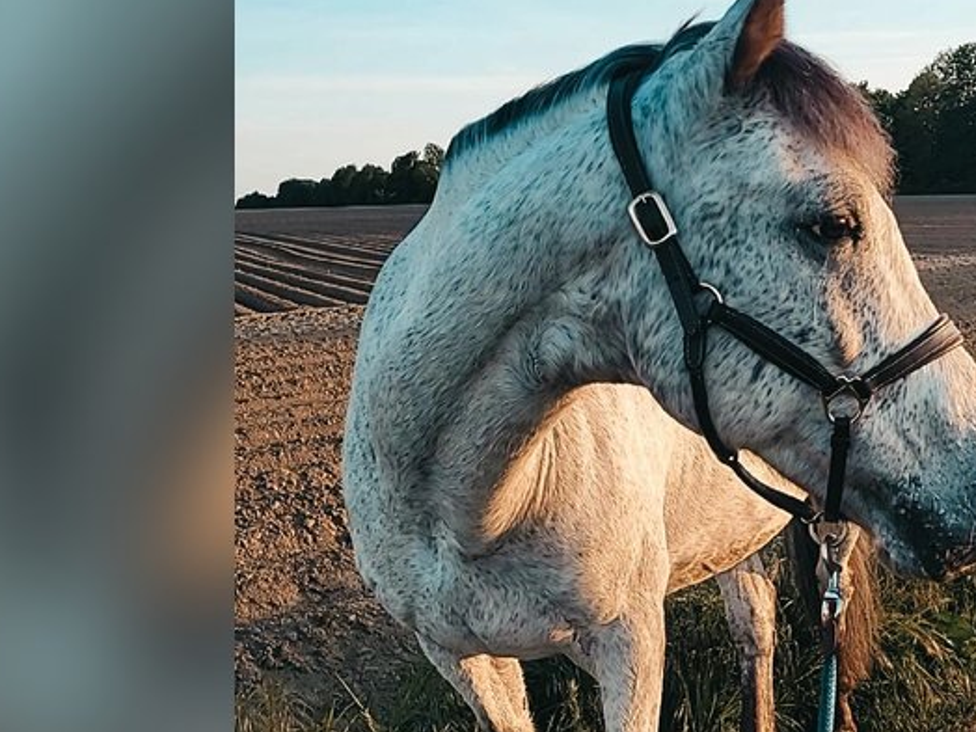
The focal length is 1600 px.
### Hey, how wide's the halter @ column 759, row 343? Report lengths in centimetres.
30.6 centimetres.

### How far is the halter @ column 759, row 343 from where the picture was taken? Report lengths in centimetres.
182.0 centimetres.

